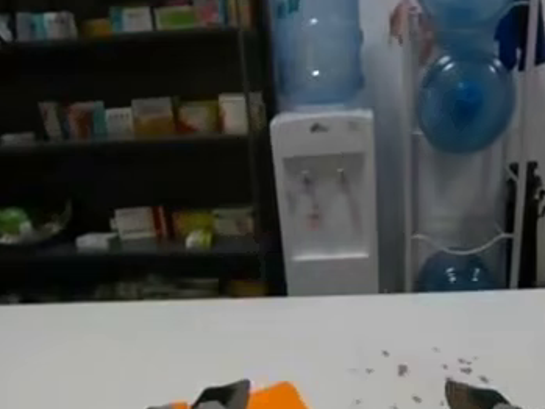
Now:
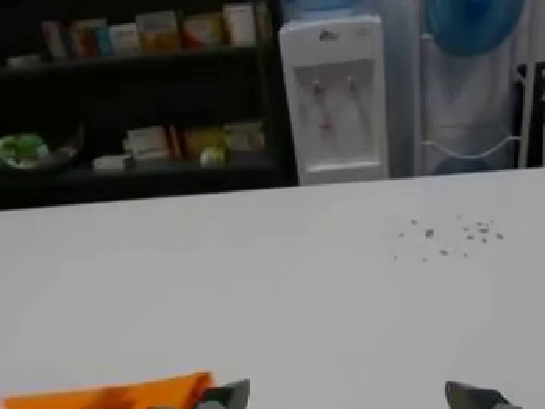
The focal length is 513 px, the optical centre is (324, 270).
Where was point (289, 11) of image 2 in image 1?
[283, 103]
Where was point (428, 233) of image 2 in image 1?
[401, 370]
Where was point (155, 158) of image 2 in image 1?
[140, 238]
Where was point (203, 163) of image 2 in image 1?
[189, 246]
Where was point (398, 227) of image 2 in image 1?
[367, 359]
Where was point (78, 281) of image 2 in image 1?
out of view
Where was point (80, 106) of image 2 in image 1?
[70, 184]
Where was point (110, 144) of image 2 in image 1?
[96, 222]
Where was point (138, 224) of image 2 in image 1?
[74, 335]
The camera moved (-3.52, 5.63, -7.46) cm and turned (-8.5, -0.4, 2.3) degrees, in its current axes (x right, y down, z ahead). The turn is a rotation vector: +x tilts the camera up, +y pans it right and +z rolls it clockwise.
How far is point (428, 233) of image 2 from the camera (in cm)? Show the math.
In image 1: (401, 370)
Lens distortion: small
Without the rotation = (401, 370) rotated by (8.5, 0.4, -2.3) degrees = (406, 290)
Parallax in y = 290 − 233 = 57 px
Pixels from centre = 290 − 270 = 20 px
Depth = (focal length × move down − pixels from centre × move ahead) / parallax = (513 × 5.63 − 20 × (-7.46)) / 57 = (2888.19 − (-149.2)) / 57 = 3037.39 / 57 = 53.3 cm
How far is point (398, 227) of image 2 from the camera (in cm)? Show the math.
In image 1: (367, 359)
Lens distortion: small
Without the rotation = (367, 359) rotated by (8.5, 0.4, -2.3) degrees = (372, 280)
Parallax in y = 280 − 227 = 53 px
Pixels from centre = 280 − 270 = 10 px
Depth = (focal length × move down − pixels from centre × move ahead) / parallax = (513 × 5.63 − 10 × (-7.46)) / 53 = (2888.19 − (-74.6)) / 53 = 2962.79 / 53 = 55.9 cm
